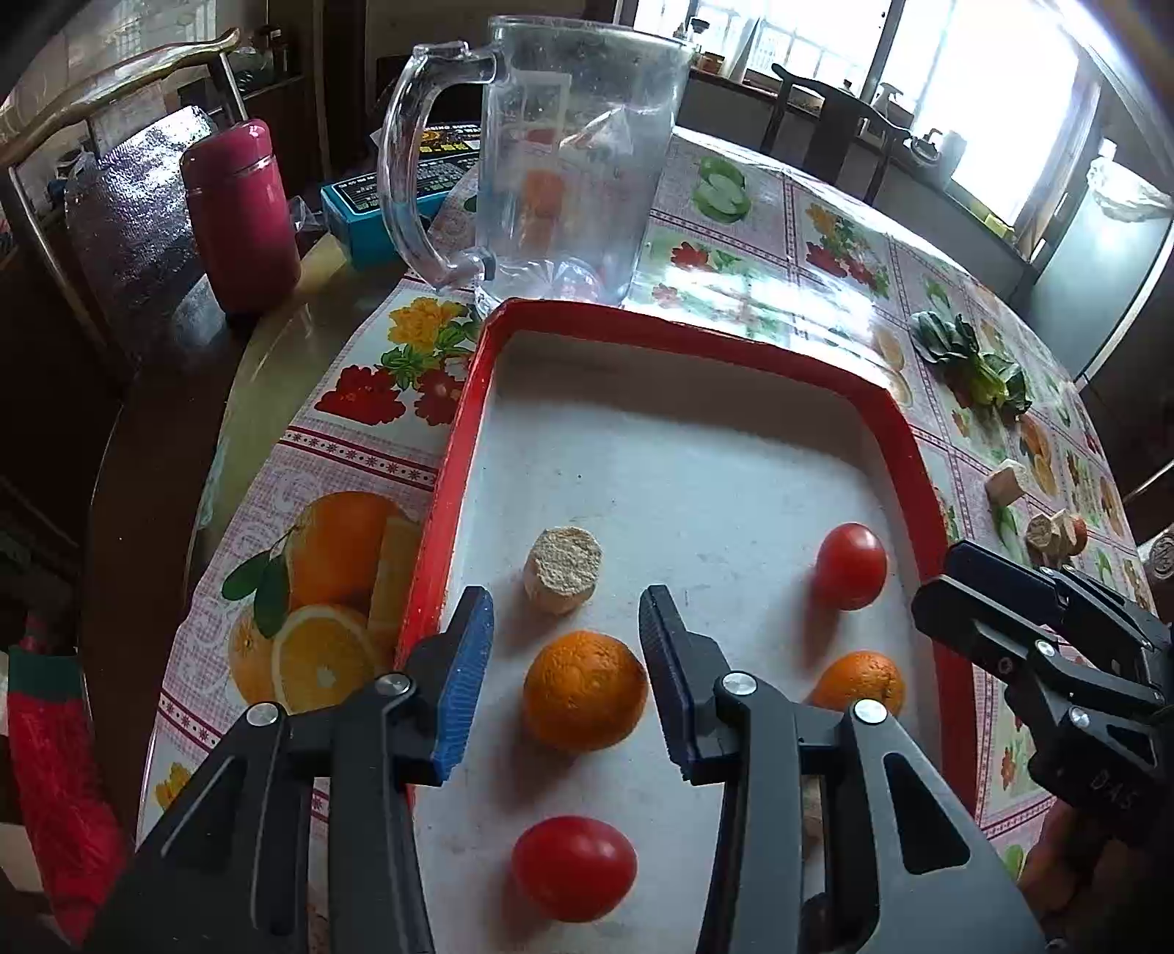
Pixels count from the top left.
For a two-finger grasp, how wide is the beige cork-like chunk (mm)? About 22 millimetres
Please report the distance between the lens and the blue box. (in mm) About 210 millimetres
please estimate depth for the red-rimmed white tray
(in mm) About 186 millimetres
